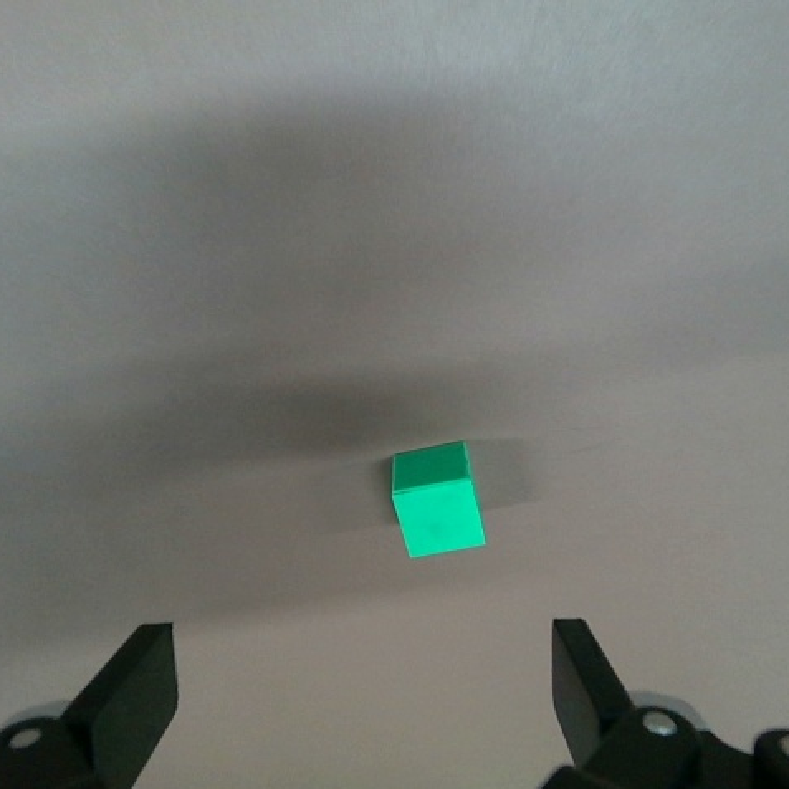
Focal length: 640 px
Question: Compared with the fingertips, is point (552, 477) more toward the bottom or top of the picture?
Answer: Point (552, 477) is nearer the top of the picture than the fingertips.

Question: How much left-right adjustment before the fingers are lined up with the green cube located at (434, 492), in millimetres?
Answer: For the green cube located at (434, 492): 23 mm to the right.

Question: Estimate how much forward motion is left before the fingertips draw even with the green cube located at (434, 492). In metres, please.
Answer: The green cube located at (434, 492): 0.115 m.

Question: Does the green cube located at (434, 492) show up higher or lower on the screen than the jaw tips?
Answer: In the frame, the green cube located at (434, 492) appears higher than the jaw tips.

